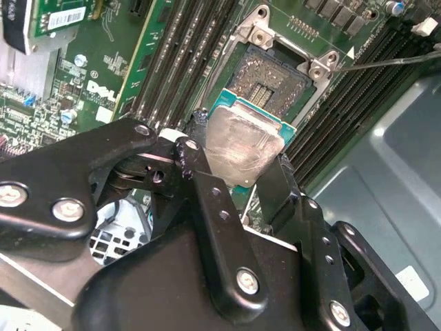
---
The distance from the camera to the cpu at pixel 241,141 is 14.3 cm.
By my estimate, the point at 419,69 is 18.6 cm from the camera.
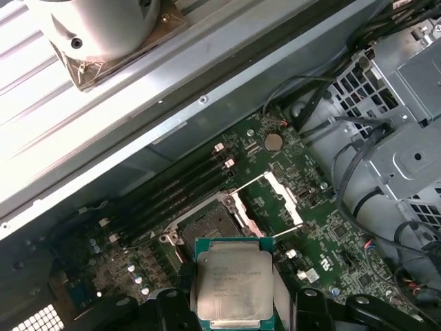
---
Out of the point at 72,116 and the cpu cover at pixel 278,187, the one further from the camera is the point at 72,116.
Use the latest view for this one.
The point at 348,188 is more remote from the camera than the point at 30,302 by 7.8 cm.
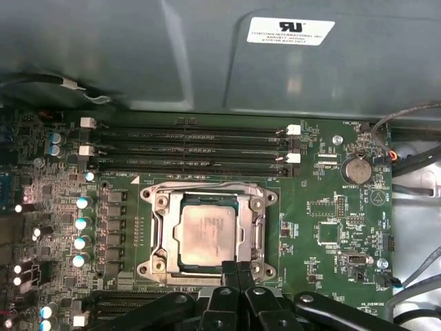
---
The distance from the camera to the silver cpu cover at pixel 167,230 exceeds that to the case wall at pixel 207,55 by 7.4 cm.
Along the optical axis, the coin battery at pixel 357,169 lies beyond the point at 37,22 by 9.9 cm.
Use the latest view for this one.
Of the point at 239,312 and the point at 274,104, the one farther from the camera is the point at 274,104.
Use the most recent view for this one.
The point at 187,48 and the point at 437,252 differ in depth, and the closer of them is the point at 187,48.
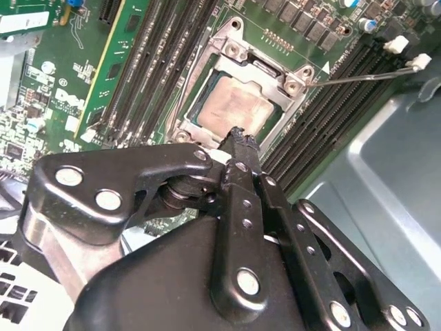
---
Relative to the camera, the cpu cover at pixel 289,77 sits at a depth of 17.7 cm.
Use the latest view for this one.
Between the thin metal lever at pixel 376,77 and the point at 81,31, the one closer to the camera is the thin metal lever at pixel 376,77.
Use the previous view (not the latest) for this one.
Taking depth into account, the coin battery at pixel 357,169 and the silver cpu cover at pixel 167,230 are 14.9 cm apart.
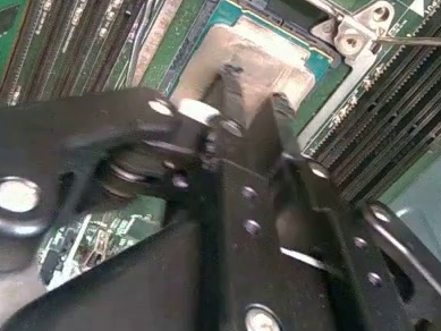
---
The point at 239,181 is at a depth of 9.3 cm.
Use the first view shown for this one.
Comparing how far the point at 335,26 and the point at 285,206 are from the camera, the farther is the point at 335,26.
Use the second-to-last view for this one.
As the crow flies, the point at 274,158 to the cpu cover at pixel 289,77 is 6.4 cm.
